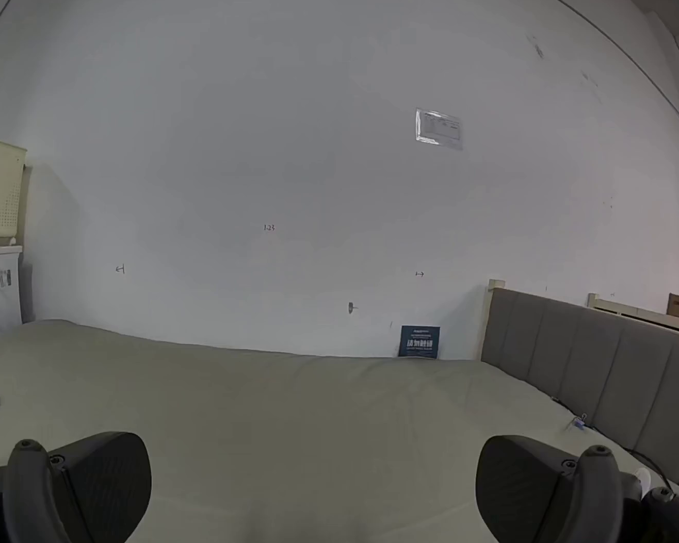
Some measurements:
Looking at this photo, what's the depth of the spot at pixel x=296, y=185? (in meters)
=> around 1.084 m
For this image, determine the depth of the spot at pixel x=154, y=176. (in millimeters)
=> around 997 mm
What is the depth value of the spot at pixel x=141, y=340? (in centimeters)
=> around 94.5 cm
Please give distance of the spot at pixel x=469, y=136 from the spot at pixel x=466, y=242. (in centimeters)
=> around 48.7 cm
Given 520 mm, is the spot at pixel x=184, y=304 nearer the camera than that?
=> no
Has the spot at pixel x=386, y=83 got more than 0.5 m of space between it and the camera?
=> yes
